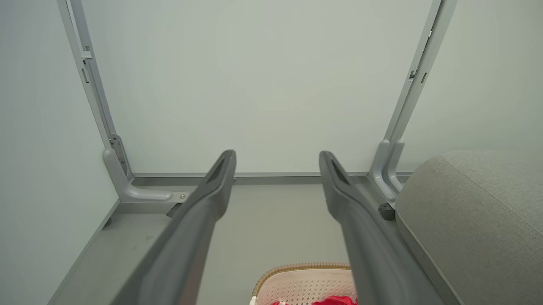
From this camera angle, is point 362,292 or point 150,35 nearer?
point 362,292

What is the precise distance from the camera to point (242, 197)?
2.629ft

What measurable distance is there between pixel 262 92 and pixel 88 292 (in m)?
0.71

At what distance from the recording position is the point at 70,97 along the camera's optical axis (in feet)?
1.43

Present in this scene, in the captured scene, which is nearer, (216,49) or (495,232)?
(495,232)

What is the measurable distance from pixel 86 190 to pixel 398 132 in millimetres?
1008

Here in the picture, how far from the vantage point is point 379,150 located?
82.3cm

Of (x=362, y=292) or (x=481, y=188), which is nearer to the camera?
(x=362, y=292)

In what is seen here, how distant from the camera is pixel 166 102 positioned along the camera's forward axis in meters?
0.64

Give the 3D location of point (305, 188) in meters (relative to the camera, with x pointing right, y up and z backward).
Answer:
(0.141, -0.179, -0.872)

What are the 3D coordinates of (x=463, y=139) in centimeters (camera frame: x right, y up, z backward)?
(80.8, 3.0, -85.0)

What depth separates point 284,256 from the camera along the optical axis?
609 mm

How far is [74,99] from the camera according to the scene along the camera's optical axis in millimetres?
447

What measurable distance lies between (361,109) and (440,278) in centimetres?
52.5

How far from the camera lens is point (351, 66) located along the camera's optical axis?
64.8 cm

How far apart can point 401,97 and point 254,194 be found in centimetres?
64.8

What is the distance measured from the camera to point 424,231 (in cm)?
53.3

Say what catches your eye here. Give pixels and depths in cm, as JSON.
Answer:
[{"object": "basket", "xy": [297, 279], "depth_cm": 44.6}]
